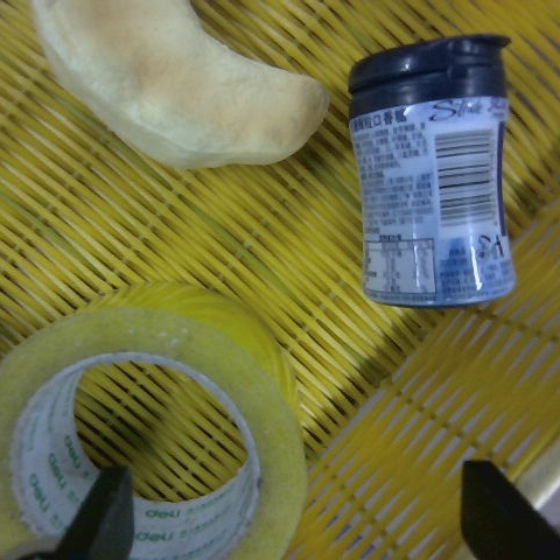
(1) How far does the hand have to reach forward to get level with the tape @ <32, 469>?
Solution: approx. 2.4 cm
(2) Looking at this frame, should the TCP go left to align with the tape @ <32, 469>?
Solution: yes
